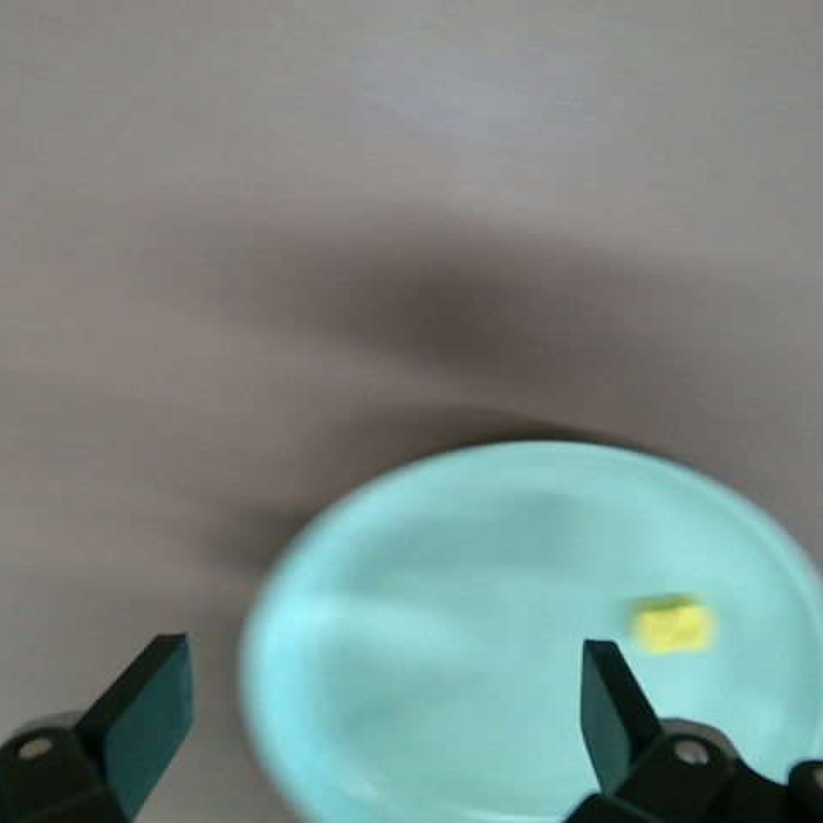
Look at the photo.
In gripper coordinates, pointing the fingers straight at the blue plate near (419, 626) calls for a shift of 5mm right and 26mm down.
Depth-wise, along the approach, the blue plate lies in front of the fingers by 75mm.
